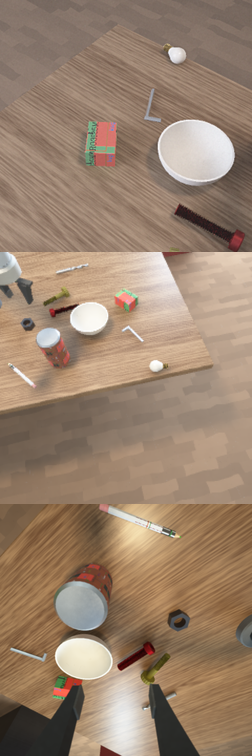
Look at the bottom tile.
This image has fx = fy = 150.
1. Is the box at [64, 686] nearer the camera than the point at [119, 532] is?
Nope.
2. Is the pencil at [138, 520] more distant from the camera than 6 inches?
Yep.
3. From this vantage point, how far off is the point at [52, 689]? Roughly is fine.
18 inches.
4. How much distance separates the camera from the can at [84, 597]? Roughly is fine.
7 inches.
